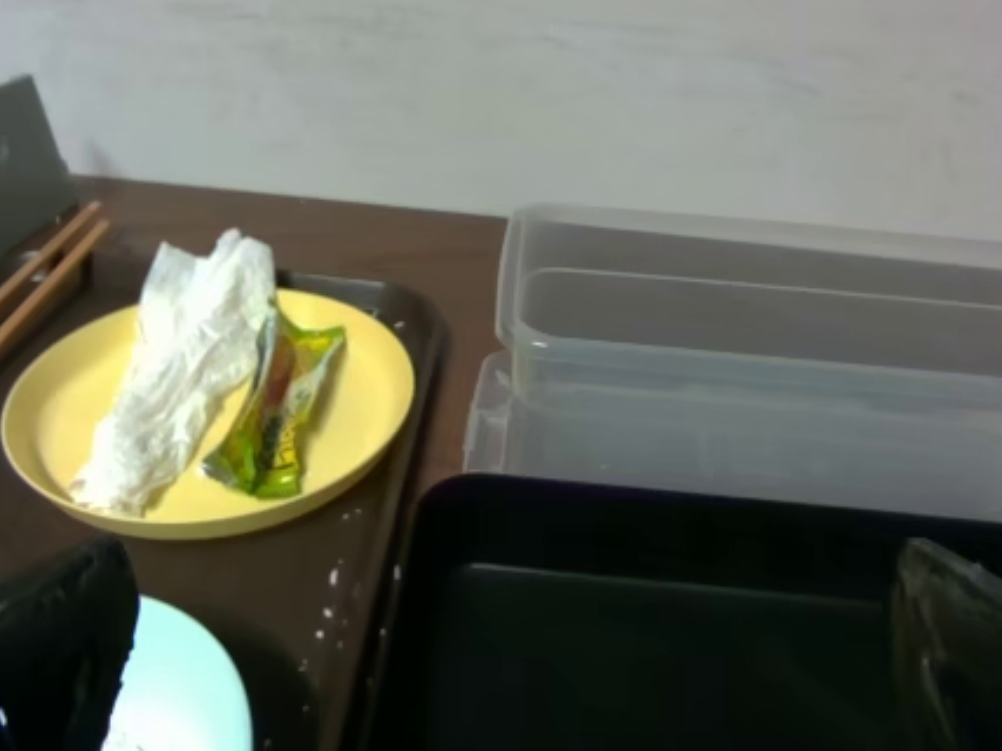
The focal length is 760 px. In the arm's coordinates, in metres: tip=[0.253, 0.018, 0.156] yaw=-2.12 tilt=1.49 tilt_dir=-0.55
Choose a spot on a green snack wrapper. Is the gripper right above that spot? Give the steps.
Green snack wrapper: at (254, 461)
Spot straight below the gripper: below the picture
Gap right in the picture: about -0.104 m
Gap up in the picture: about 0.194 m
Picture right, in the arm's axes = (cos(yaw), sin(yaw)) = (cos(-2.12), sin(-2.12)) = (-0.522, -0.853)
Picture up, in the arm's axes = (-sin(yaw), cos(yaw)) = (0.853, -0.522)
Move = gap right * picture right + gap up * picture up = -0.104 * (-0.522, -0.853) + 0.194 * (0.853, -0.522) = (0.220, -0.013) m
Goal = tip + move = (0.253, 0.018) + (0.220, -0.013) = (0.473, 0.005) m
Length of the move = sqrt(0.220^2 + (-0.013)^2) = 0.220 m
Lined up (within 0.02 m)? 0.220 >= 0.02, so no
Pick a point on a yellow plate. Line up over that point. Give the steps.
Yellow plate: at (55, 409)
Spot straight below the gripper: below the picture
Gap right in the picture: about -0.207 m
Gap up in the picture: about 0.226 m
Picture right, in the arm's axes = (cos(yaw), sin(yaw)) = (cos(-2.12), sin(-2.12)) = (-0.522, -0.853)
Picture up, in the arm's axes = (-sin(yaw), cos(yaw)) = (0.853, -0.522)
Move = gap right * picture right + gap up * picture up = -0.207 * (-0.522, -0.853) + 0.226 * (0.853, -0.522) = (0.301, 0.059) m
Goal = tip + move = (0.253, 0.018) + (0.301, 0.059) = (0.554, 0.077) m
Length of the move = sqrt(0.301^2 + 0.059^2) = 0.307 m
Lined up before moving (within 0.02 m)? 0.307 >= 0.02, so no
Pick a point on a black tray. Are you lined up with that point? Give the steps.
Black tray: at (625, 620)
Spot straight below the gripper: below the picture
Gap right in the picture: about 0.052 m
Gap up in the picture: about 0.131 m
Picture right, in the arm's axes = (cos(yaw), sin(yaw)) = (cos(-2.12), sin(-2.12)) = (-0.522, -0.853)
Picture up, in the arm's axes = (-sin(yaw), cos(yaw)) = (0.853, -0.522)
Move = gap right * picture right + gap up * picture up = 0.052 * (-0.522, -0.853) + 0.131 * (0.853, -0.522) = (0.085, -0.113) m
Goal = tip + move = (0.253, 0.018) + (0.085, -0.113) = (0.338, -0.095) m
Length of the move = sqrt(0.085^2 + (-0.113)^2) = 0.141 m
Lined up (within 0.02 m)? 0.141 >= 0.02, so no
